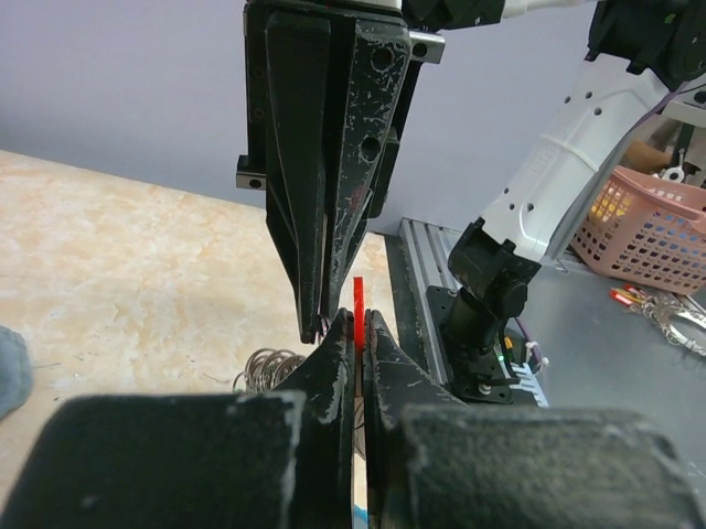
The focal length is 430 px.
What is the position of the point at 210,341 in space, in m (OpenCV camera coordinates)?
(-0.151, 0.077, 0.437)

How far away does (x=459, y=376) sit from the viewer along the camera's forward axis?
0.476 metres

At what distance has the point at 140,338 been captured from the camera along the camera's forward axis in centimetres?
41.5

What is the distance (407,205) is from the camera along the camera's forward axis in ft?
2.560

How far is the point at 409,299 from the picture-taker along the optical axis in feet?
1.995

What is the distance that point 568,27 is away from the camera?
0.623 m

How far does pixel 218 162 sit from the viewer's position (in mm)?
723

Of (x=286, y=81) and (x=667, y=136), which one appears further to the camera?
(x=667, y=136)

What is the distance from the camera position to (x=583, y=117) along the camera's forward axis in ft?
1.281

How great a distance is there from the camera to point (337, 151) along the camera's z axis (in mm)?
168

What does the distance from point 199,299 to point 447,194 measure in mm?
473

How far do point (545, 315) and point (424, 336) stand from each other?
22.0 cm

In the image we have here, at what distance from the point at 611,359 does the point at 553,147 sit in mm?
345

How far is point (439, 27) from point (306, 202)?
151 millimetres

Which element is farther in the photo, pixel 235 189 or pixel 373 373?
pixel 235 189

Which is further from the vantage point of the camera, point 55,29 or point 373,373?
point 55,29

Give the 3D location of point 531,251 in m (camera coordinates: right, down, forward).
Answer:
(0.175, -0.014, 0.436)
